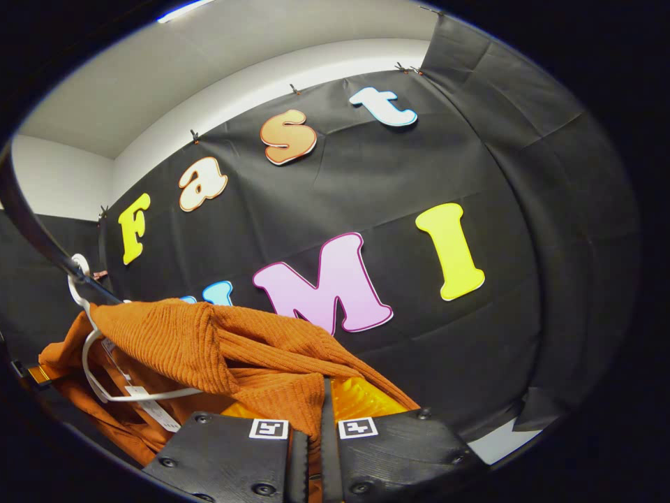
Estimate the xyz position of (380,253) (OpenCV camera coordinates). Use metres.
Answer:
(0.124, 0.005, 0.601)

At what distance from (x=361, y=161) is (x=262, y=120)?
1.558 ft

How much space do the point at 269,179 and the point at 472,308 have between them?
0.788m

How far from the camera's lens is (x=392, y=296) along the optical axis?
1.895 ft

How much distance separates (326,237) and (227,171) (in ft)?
1.586

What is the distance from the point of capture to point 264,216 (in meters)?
0.668

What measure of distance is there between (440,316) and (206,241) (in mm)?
797

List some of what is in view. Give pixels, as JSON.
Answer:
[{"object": "sweater", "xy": [190, 342]}, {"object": "rail", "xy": [29, 223]}, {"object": "hanger", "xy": [85, 349]}]

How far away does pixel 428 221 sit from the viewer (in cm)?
60.2

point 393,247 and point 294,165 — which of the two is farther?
point 294,165

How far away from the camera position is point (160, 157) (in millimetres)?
1166

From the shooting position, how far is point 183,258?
67.8 cm

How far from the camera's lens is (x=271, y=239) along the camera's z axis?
0.653 metres

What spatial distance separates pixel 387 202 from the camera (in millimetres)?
631

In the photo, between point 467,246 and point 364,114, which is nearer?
point 467,246

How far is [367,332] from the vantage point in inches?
22.48

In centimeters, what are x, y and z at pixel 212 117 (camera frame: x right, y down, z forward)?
(-86.8, -115.3, 117.9)
